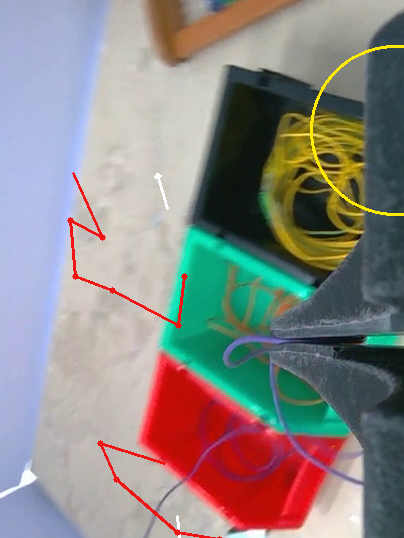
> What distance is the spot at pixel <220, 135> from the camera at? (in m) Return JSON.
{"value_m": 0.371}
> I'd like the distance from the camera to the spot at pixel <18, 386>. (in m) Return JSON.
{"value_m": 0.729}
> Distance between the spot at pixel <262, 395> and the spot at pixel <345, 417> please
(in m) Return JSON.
{"value_m": 0.318}
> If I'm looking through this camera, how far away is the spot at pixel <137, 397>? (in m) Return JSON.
{"value_m": 0.602}
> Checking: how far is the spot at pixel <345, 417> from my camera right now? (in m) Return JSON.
{"value_m": 0.083}
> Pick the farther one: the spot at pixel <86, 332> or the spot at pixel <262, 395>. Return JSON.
{"value": "spot at pixel <86, 332>"}
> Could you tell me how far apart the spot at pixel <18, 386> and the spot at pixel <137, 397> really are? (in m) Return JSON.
{"value_m": 0.237}
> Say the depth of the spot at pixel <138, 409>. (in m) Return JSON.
{"value_m": 0.603}
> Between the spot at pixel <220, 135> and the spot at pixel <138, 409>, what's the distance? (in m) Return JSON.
{"value_m": 0.374}
